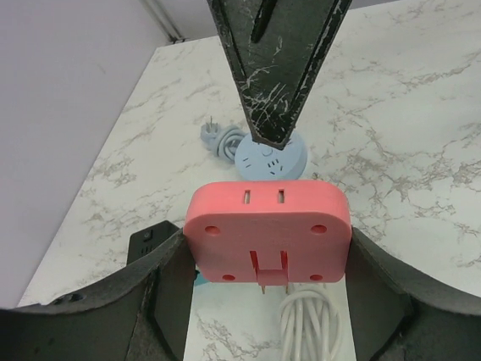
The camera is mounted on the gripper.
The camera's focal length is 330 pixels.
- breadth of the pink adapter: 6.3 cm
